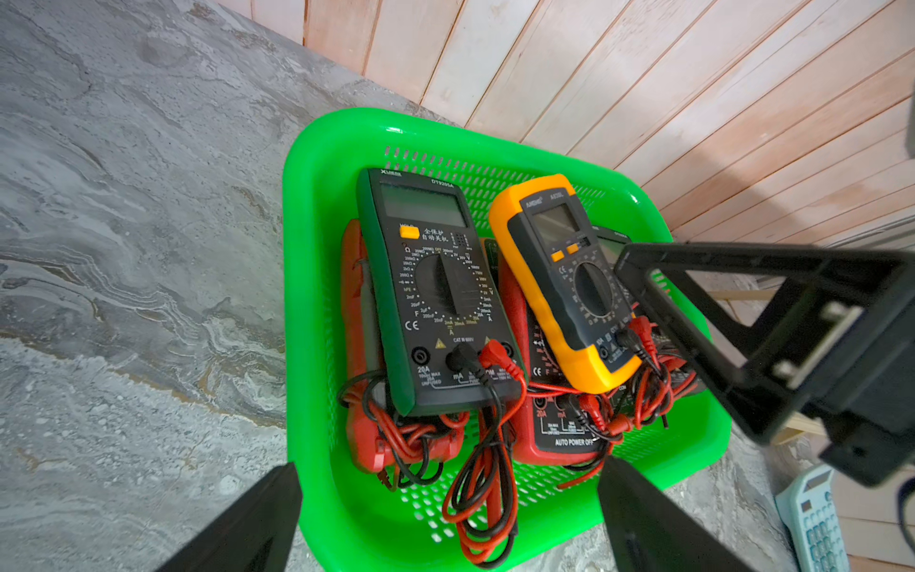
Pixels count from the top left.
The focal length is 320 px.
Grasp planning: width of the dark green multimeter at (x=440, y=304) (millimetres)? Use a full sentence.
The real-world width of the dark green multimeter at (x=440, y=304) is close to 78 millimeters.
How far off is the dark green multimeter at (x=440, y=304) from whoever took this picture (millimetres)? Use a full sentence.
The z-distance from the camera to the dark green multimeter at (x=440, y=304) is 188 millimeters.
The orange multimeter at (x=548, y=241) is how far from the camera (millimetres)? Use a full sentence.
Looking through the camera, the orange multimeter at (x=548, y=241) is about 210 millimeters away.
